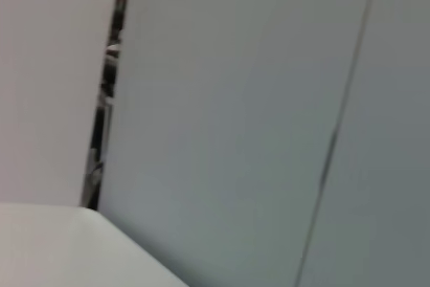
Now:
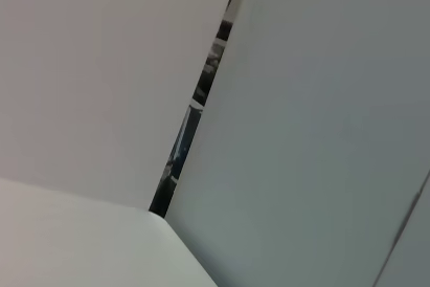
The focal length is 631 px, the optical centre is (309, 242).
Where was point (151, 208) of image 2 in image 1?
[80, 204]
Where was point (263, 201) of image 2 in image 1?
[191, 174]
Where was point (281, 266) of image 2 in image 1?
[222, 232]
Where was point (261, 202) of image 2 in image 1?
[189, 175]
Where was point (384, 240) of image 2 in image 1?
[312, 183]
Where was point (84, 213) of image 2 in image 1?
[13, 221]
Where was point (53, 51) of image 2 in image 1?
out of view
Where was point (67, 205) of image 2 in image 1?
out of view
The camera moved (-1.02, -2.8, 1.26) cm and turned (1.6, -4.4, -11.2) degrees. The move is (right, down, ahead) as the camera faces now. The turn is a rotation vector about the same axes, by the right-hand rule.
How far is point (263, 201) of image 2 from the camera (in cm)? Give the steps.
Same point in image 1: (191, 174)
Lens distortion: small
With the camera's turn undone = (191, 174) rotated by (-1.6, 4.4, 11.2) degrees = (254, 176)
Shift in y = 176 − 201 = -25 px
Pixels from centre = 176 − 242 = -66 px
Depth = (focal length × move down − pixels from centre × move ahead) ÷ shift = (631 × (-2.8) − (-66) × 1.26) ÷ (-25) = (-1766.8 − (-83.16)) ÷ (-25) = -1683.64 ÷ (-25) = 67.3 cm
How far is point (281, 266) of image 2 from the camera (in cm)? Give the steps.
Same point in image 1: (222, 232)
Lens distortion: small
With the camera's turn undone = (222, 232) rotated by (-1.6, 4.4, 11.2) degrees = (273, 238)
Shift in y = 238 − 266 = -28 px
Pixels from centre = 238 − 242 = -4 px
Depth = (focal length × move down − pixels from centre × move ahead) ÷ shift = (631 × (-2.8) − (-4) × 1.26) ÷ (-28) = (-1766.8 − (-5.04)) ÷ (-28) = -1761.76 ÷ (-28) = 62.9 cm
